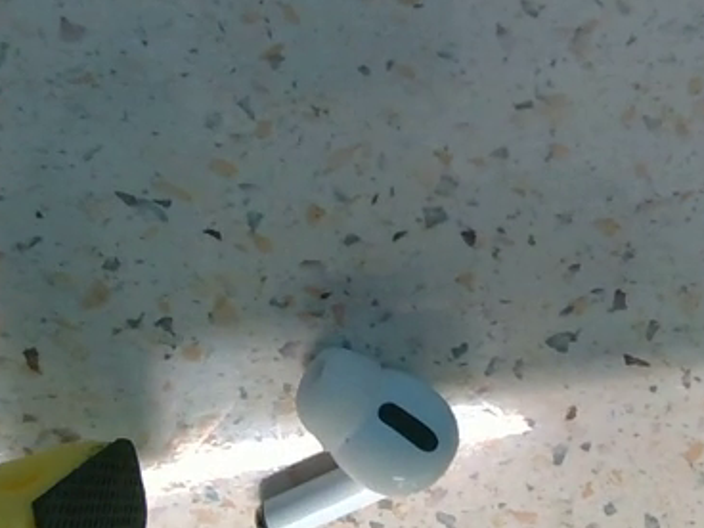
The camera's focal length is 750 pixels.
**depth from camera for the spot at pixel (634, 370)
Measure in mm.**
Somewhere near 108 mm.

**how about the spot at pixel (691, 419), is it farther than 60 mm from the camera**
yep

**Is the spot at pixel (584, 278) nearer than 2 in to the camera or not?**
nope

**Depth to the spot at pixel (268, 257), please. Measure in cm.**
Roughly 10.0 cm.

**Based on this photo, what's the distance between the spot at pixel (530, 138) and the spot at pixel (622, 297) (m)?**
About 0.027 m.

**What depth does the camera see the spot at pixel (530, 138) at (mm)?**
Maybe 96 mm.

